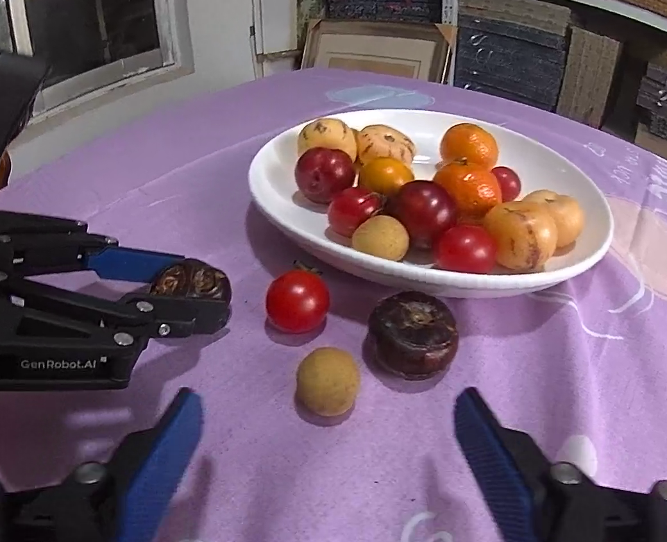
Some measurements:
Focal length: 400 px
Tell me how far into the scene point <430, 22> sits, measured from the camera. Point <430, 22> is at a depth of 1.254m.
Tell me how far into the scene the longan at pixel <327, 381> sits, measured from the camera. The longan at pixel <327, 381> is at a depth of 0.145m.
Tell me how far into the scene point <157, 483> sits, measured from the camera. Point <157, 483> is at a depth of 0.074m.
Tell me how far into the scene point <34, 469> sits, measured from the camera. Point <34, 469> is at a depth of 0.124m.
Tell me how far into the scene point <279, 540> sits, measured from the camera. Point <279, 540> is at a depth of 0.114m.
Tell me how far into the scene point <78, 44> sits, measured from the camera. Point <78, 44> is at a depth of 1.008m.
